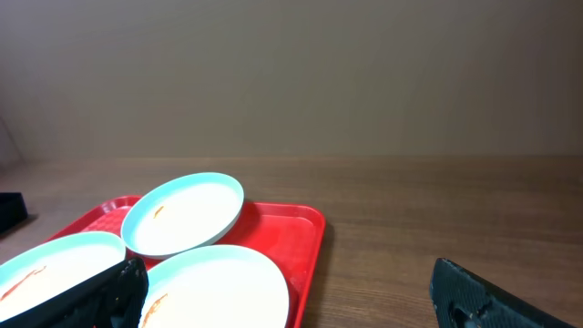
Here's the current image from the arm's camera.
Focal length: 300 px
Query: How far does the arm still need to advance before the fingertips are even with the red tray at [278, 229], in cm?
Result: about 26.4 centimetres
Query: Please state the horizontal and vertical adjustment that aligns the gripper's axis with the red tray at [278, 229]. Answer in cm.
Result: 1.7 centimetres left, then 18.3 centimetres down
